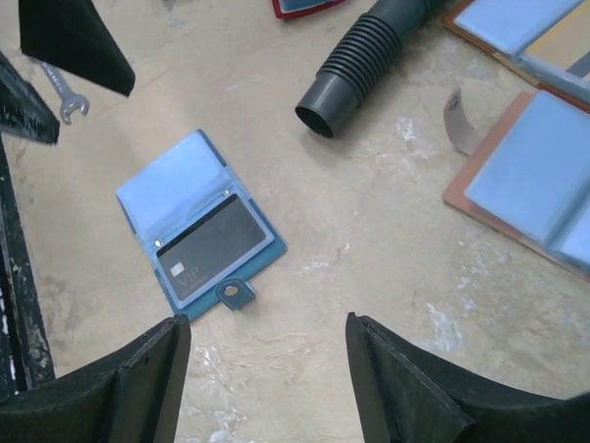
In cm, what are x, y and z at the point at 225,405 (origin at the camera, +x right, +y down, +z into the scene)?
(-5.0, 13.2, 30.0)

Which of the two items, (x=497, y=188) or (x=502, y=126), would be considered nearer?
(x=497, y=188)

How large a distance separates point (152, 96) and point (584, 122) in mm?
385

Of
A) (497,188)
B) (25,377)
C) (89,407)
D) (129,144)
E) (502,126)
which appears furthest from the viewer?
(129,144)

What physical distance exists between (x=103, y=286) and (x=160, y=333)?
288mm

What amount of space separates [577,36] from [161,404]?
372 mm

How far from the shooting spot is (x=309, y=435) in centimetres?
27.8

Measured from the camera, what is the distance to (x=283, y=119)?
0.388 meters

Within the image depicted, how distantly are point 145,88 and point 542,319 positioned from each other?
419 millimetres

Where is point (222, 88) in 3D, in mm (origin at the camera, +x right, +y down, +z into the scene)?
(-73, -132, 424)

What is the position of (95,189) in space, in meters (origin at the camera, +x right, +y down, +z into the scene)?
(-0.200, -0.033, 0.418)

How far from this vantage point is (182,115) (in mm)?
424

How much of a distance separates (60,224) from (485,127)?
395 mm

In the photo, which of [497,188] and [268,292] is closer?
[497,188]

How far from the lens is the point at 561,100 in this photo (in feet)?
0.997

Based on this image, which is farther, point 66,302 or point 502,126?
point 66,302

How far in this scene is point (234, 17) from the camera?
0.461 meters

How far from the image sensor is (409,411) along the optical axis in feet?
0.267

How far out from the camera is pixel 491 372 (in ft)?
0.871

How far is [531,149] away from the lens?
0.295 metres

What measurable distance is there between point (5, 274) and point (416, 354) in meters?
0.445

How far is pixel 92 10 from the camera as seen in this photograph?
0.824 ft

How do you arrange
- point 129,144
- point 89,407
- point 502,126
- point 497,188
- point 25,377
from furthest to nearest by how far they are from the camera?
point 129,144
point 25,377
point 502,126
point 497,188
point 89,407
